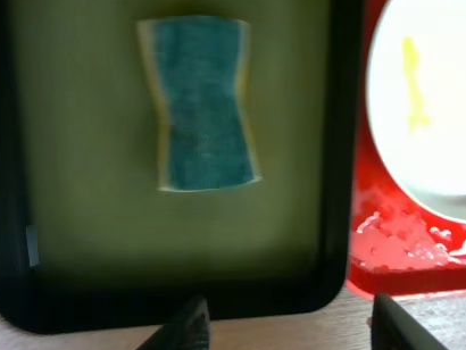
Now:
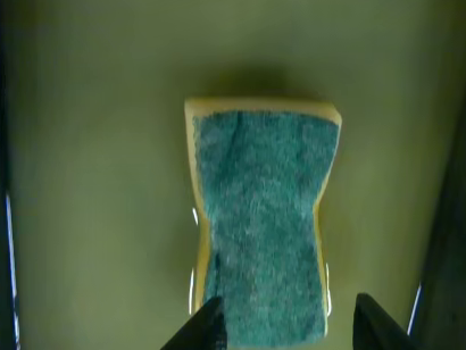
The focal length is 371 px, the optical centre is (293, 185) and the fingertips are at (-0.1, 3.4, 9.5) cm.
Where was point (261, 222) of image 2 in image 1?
[199, 94]
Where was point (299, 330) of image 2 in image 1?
[235, 174]
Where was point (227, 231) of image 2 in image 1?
[176, 102]
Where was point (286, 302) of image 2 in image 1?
[223, 153]
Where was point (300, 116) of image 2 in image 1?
[217, 18]
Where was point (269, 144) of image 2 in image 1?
[199, 37]
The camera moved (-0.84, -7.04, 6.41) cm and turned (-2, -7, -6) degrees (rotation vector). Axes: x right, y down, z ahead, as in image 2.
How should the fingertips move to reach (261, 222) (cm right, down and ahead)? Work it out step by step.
In image 1: (199, 94)
Lens distortion: small
Without the rotation = (199, 94) rotated by (2, 7, 6) degrees = (256, 75)
Shift in y = 75 - 222 = -147 px
Pixels from centre = 75 - 185 = -110 px
Depth = (focal length * move down - pixels from centre * move ahead) / shift = (371 * (-7.04) - (-110) * 6.41) / (-147) = (-2611.84 - (-705.1)) / (-147) = -1906.74 / (-147) = 13.0 cm
Right of the camera = (x - centre x) * depth / focal length = (261 - 293) * 13.0 / 371 = -1.1 cm
Down from the camera = (y - centre y) * depth / focal length = (222 - 185) * 13.0 / 371 = 1.3 cm
Offset = (right, down, depth) - fingertips = (-1.1, 1.3, 13.0) - (-0.1, 3.4, 9.5) = (-1.0, -2.1, 3.5) cm
Between the fingers? no
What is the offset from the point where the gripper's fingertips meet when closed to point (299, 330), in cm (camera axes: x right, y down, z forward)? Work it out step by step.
In image 1: (235, 174)
Lens distortion: small
Without the rotation = (235, 174) rotated by (2, 7, 6) degrees = (283, 158)
Shift in y = 158 - 330 = -172 px
Pixels from centre = 158 - 185 = -27 px
Depth = (focal length * move down - pixels from centre * move ahead) / shift = (371 * (-7.04) - (-27) * 6.41) / (-172) = (-2611.84 - (-173.07)) / (-172) = -2438.77 / (-172) = 14.2 cm
Right of the camera = (x - centre x) * depth / focal length = (299 - 293) * 14.2 / 371 = 0.2 cm
Down from the camera = (y - centre y) * depth / focal length = (330 - 185) * 14.2 / 371 = 5.5 cm
Offset = (right, down, depth) - fingertips = (0.2, 5.5, 14.2) - (-0.1, 3.4, 9.5) = (0.3, 2.1, 4.7) cm
Between the fingers? no
